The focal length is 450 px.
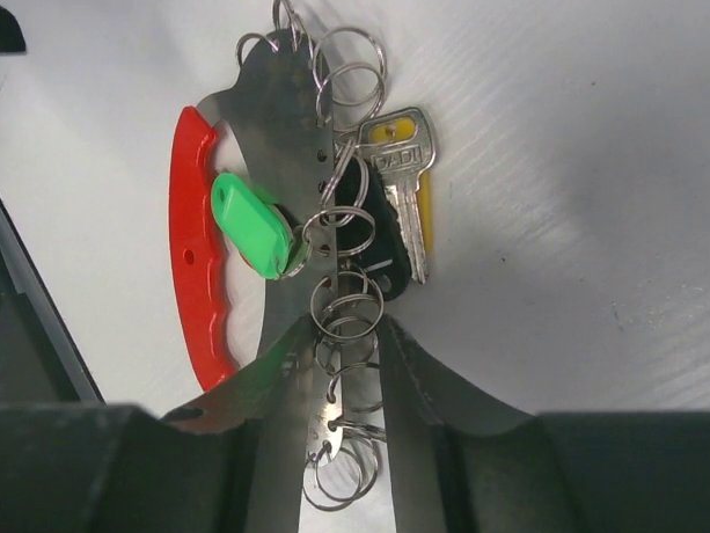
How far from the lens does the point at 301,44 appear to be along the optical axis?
0.444 feet

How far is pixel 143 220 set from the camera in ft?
0.66

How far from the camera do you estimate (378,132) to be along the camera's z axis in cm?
13.6

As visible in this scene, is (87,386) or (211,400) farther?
(87,386)

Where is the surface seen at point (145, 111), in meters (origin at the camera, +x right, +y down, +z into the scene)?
(-0.089, -0.066, 0.192)

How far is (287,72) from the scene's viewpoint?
0.14m

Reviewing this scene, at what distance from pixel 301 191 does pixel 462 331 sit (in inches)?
2.56

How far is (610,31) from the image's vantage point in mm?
110

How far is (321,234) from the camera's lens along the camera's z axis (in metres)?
0.14

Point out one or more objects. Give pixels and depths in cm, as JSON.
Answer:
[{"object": "metal plate", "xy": [275, 118], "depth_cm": 14.2}, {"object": "green tag", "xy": [250, 226], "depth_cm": 14.9}, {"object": "curved red handle", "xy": [194, 257], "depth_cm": 17.9}]

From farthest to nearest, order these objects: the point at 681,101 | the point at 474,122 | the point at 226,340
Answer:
the point at 226,340 → the point at 474,122 → the point at 681,101

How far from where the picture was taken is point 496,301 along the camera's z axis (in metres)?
0.13

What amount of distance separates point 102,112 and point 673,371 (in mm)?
237

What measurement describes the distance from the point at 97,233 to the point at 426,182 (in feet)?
0.55

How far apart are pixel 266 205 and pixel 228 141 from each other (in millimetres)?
37

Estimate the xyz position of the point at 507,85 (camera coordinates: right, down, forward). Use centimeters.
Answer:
(4.1, -4.9, 12.3)

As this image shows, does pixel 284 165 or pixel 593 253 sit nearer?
pixel 593 253

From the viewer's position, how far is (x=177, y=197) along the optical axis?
175mm
